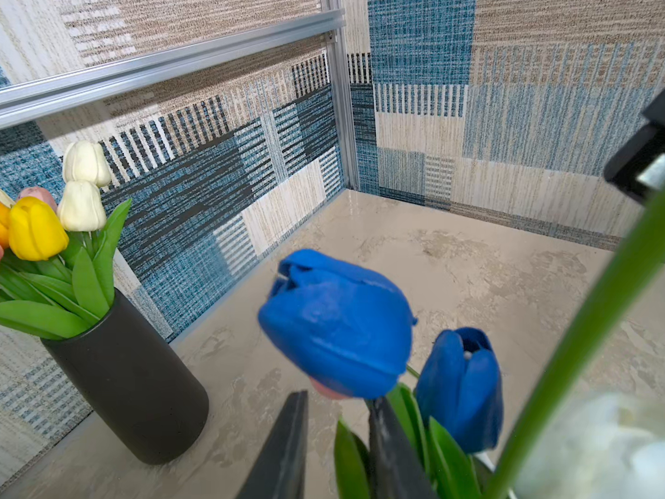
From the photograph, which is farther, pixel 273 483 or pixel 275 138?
pixel 275 138

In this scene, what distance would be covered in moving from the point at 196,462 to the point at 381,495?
419mm

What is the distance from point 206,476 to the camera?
39.1cm

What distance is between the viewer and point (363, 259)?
63.6 centimetres

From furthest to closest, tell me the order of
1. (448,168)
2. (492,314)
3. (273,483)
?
(448,168), (492,314), (273,483)

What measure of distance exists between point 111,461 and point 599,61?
2.877 ft

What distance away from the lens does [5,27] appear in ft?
1.023

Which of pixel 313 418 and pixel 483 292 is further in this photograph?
pixel 483 292

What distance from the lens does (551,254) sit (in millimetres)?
569

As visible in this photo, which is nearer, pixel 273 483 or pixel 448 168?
pixel 273 483

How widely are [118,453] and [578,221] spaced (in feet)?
2.785

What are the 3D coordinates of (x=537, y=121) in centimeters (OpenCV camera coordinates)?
(37.8, -22.2, 55.6)

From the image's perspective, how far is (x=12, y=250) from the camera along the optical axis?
0.254 m

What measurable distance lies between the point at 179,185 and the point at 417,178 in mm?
542

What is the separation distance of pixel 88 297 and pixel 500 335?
50.9 centimetres

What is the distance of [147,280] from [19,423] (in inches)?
8.69

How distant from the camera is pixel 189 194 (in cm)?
53.7

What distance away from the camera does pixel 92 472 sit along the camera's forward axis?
413mm

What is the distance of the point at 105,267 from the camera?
30.0 centimetres

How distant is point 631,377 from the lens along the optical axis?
15.61 inches

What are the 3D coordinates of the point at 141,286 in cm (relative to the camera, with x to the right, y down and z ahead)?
(-31.0, 5.5, 51.3)

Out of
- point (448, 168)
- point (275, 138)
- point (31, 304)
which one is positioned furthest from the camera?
point (448, 168)

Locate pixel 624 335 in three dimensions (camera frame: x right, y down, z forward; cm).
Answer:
(40.8, 11.1, 43.7)
